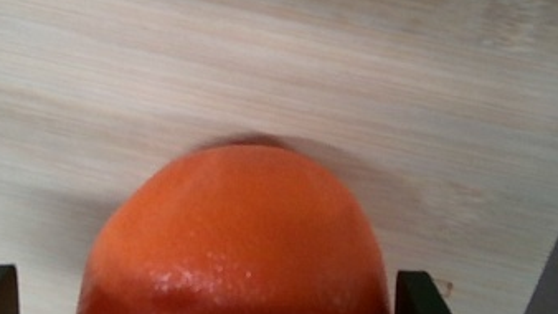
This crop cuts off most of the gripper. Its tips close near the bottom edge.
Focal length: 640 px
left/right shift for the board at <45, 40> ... left: 1.7 inches
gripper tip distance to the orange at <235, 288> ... 1.5 inches
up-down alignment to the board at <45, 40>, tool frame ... up: 2.7 inches
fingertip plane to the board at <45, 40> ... 0.4 inches
